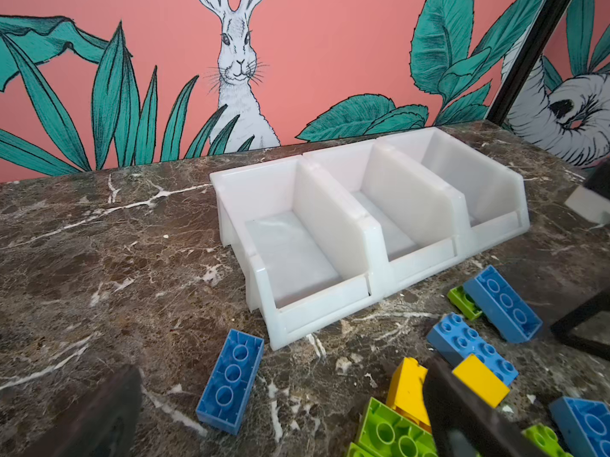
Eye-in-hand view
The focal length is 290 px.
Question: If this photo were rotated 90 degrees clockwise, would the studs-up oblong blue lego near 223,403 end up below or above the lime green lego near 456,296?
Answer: above

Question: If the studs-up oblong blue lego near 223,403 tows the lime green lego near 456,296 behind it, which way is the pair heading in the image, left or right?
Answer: left

